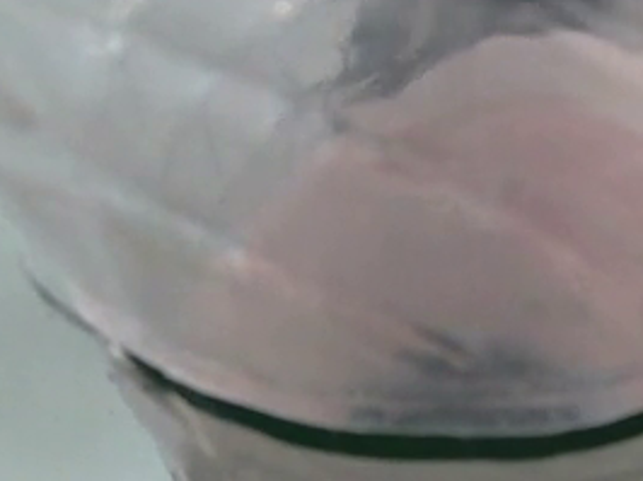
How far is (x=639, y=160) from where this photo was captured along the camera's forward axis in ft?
0.183

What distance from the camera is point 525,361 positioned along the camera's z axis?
2.39 inches

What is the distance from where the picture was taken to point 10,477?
0.388 metres

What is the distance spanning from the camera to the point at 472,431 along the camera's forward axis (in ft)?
0.205

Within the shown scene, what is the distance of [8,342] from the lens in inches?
16.43

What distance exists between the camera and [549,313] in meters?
0.060
